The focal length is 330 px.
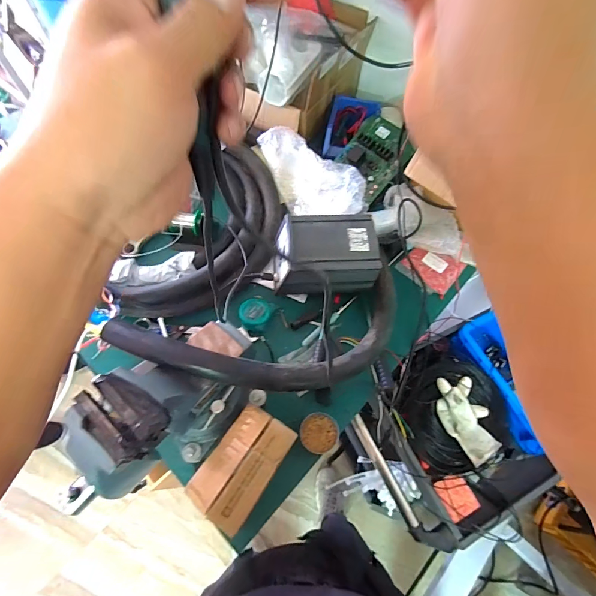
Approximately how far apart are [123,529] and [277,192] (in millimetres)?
1349

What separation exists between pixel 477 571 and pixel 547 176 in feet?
4.653

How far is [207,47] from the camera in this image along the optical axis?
12.8cm

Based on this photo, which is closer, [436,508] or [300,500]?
[436,508]

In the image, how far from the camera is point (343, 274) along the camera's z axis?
626 mm

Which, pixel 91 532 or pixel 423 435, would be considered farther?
pixel 91 532

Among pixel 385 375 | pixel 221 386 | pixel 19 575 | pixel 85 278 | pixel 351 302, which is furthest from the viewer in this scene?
pixel 19 575

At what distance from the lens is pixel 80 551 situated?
4.018 feet

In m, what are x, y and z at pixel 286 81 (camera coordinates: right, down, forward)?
(-0.028, -0.513, 0.795)

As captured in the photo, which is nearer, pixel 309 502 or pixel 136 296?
pixel 136 296

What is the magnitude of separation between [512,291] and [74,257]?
19.2 centimetres

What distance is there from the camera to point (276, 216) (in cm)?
75.9

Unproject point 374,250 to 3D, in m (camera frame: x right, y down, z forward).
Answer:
(0.141, -0.087, 0.618)

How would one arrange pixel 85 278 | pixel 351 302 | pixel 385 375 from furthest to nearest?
pixel 351 302 > pixel 385 375 > pixel 85 278

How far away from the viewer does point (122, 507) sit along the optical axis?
4.158 feet

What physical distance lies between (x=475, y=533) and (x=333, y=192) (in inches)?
28.30

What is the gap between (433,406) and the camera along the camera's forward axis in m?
0.718

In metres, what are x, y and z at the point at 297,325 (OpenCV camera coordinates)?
(-0.001, 0.054, 0.667)

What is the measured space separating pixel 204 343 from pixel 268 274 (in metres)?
0.201

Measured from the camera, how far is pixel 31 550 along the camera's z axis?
123.4 centimetres

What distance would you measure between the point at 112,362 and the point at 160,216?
0.600 m

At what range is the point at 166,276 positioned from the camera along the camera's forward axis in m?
0.670

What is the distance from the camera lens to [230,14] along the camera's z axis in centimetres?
13.3
